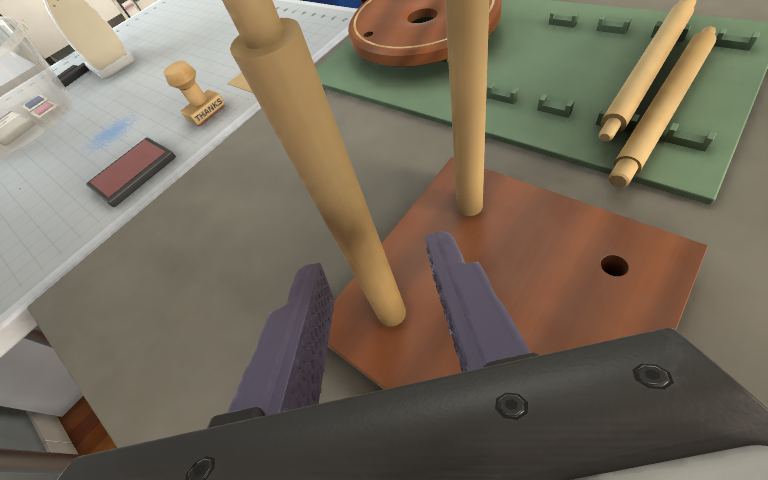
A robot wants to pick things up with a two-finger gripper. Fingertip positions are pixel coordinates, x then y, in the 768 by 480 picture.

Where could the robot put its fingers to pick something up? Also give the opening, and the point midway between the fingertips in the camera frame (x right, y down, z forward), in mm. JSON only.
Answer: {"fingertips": [[555, 33], [572, 11]], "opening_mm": 53, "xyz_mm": [226, -273, 457]}

